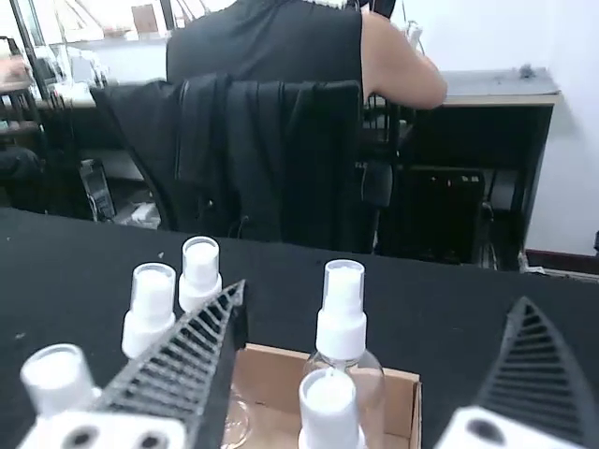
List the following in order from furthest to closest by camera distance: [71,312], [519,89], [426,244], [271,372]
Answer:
[426,244] > [519,89] > [71,312] > [271,372]

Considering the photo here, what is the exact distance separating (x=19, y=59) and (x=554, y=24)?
2.01 m

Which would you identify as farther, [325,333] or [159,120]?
[159,120]

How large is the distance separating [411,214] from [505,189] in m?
0.40

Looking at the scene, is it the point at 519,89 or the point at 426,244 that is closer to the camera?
the point at 519,89

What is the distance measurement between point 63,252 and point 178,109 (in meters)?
0.26

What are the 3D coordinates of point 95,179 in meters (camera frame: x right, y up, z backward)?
(-0.865, 0.173, -1.856)

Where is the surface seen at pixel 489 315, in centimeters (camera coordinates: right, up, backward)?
(16.0, -8.0, -35.2)

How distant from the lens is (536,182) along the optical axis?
5.417 feet

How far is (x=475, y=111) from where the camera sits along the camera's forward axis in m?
1.59

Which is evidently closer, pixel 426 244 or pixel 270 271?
pixel 270 271

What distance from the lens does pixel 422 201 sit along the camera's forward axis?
1687 millimetres

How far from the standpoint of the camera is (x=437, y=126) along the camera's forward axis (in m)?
1.64

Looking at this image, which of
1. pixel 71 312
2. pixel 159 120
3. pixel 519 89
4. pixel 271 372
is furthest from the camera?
pixel 519 89

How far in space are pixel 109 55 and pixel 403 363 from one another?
75.49 inches

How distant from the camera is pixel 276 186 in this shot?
2.187ft

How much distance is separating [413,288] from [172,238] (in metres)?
0.29

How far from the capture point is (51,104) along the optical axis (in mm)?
1760

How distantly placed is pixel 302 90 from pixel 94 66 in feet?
5.26

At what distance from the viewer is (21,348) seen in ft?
1.20

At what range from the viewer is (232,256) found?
47.3cm

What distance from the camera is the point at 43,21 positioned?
197.2cm

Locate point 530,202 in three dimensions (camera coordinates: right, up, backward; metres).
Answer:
(0.931, 0.064, -1.690)
